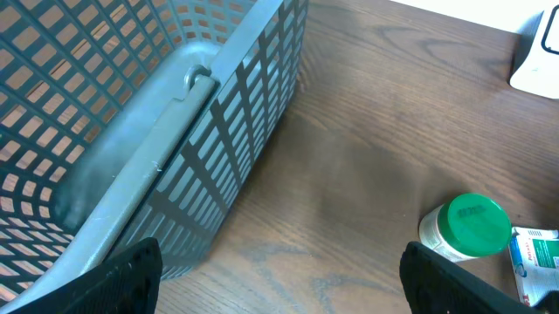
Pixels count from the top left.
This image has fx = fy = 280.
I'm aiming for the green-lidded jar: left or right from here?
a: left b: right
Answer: b
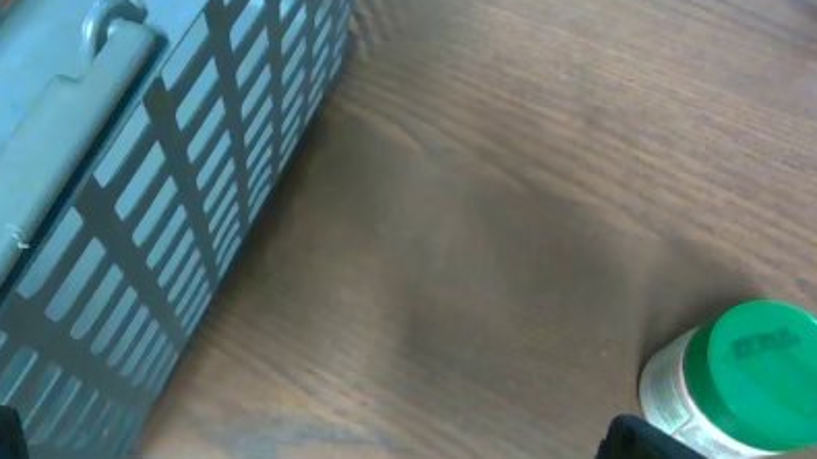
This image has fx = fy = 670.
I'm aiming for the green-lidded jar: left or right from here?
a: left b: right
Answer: b
